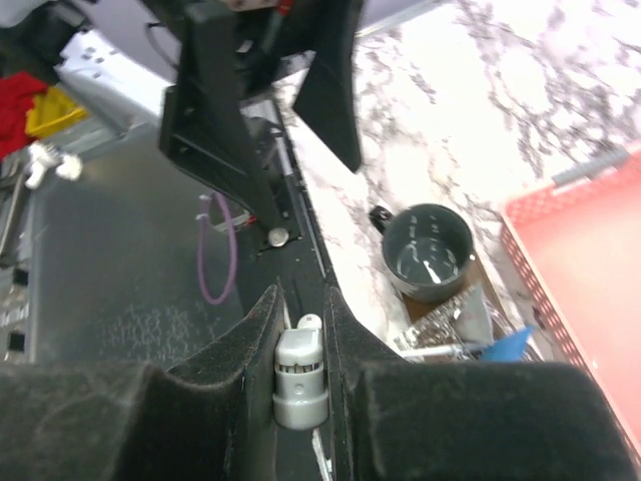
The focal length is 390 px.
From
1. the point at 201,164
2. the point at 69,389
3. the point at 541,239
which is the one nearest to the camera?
the point at 69,389

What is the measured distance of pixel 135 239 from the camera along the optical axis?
0.651 metres

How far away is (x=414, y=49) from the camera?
2.095 ft

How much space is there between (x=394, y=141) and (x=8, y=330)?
27.85 inches

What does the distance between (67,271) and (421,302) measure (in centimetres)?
59.7

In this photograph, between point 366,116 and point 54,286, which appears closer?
point 366,116

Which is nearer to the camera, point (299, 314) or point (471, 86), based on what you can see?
point (299, 314)

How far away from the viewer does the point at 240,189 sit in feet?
0.792

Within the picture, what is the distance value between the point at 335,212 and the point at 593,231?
0.325 meters

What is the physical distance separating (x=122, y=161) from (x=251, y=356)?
0.761m

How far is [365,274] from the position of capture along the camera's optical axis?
524 millimetres

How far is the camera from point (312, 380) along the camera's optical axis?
101 mm

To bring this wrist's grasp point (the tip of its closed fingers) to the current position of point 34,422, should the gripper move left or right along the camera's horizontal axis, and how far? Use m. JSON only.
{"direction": "left", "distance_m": 0.018}

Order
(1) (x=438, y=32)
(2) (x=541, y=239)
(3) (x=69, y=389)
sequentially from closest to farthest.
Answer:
(3) (x=69, y=389)
(2) (x=541, y=239)
(1) (x=438, y=32)

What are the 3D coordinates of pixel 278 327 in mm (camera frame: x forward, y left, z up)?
(108, 12, -23)

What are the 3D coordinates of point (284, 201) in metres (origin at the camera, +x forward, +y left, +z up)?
(0.595, 0.058, 0.063)

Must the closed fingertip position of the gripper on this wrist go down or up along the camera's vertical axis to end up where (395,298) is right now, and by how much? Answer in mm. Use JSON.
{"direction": "down", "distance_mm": 50}

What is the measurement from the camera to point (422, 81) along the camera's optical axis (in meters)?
0.611

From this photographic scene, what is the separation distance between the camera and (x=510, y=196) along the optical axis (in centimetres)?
42.0

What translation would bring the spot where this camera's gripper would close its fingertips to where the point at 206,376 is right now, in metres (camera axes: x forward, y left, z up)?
(-0.080, 0.015, -0.004)

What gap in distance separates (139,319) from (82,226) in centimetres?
23.6

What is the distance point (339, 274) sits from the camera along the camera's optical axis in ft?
1.752

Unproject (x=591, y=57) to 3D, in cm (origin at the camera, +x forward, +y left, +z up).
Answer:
(54.7, -37.8, 26.2)

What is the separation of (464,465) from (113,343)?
66.7 cm

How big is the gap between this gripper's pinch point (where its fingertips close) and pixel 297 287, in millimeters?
396

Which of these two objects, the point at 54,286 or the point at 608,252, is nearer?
the point at 608,252

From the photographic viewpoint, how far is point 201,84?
196 millimetres
